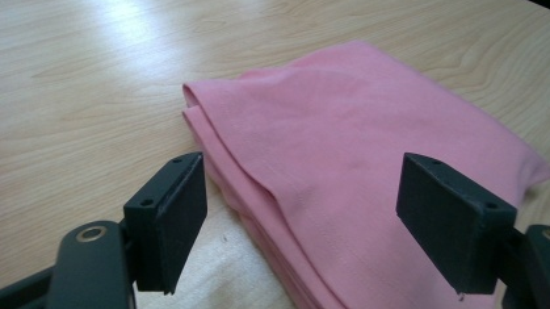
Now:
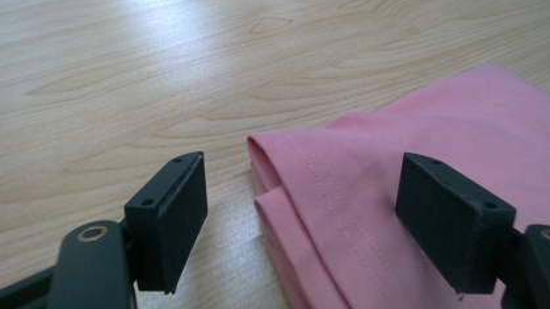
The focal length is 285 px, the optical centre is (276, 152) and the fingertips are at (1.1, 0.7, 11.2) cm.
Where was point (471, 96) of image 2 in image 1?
[338, 59]
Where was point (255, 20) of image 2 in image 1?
[197, 24]
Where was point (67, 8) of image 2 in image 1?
[57, 22]
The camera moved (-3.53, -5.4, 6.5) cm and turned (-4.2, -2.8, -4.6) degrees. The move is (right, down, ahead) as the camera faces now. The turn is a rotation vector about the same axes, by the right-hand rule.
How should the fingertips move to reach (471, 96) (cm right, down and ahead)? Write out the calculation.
Same point in image 1: (338, 59)
Lens distortion: small
Without the rotation = (338, 59) rotated by (4.2, 2.8, 4.6) degrees = (363, 40)
Parallax in x = 363 - 471 = -108 px
Pixels from centre = 363 - 276 = 87 px
Depth = (focal length · move right - pixels from centre · move ahead) / parallax = (285 · (-3.53) - 87 · 6.5) / (-108) = (-1006.05 - 565.5) / (-108) = -1571.55 / (-108) = 14.6 cm
Right of the camera = (x - centre x) · depth / focal length = (471 - 276) · 14.6 / 285 = 10.0 cm
Down from the camera = (y - centre y) · depth / focal length = (96 - 152) · 14.6 / 285 = -2.9 cm
Offset = (right, down, depth) - fingertips = (10.0, -2.9, 14.6) - (1.1, 0.7, 11.2) = (8.9, -3.6, 3.4) cm
Between the fingers? no
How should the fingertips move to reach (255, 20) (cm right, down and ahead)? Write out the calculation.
Same point in image 1: (197, 24)
Lens distortion: small
Without the rotation = (197, 24) rotated by (4.2, 2.8, 4.6) degrees = (221, -6)
Parallax in x = 221 - 255 = -34 px
Pixels from centre = 221 - 276 = -55 px
Depth = (focal length · move right - pixels from centre · move ahead) / parallax = (285 · (-3.53) - (-55) · 6.5) / (-34) = (-1006.05 - (-357.5)) / (-34) = -648.55 / (-34) = 19.1 cm
Right of the camera = (x - centre x) · depth / focal length = (255 - 276) · 19.1 / 285 = -1.4 cm
Down from the camera = (y - centre y) · depth / focal length = (20 - 152) · 19.1 / 285 = -8.8 cm
Offset = (right, down, depth) - fingertips = (-1.4, -8.8, 19.1) - (1.1, 0.7, 11.2) = (-2.5, -9.5, 7.9) cm
Between the fingers? no
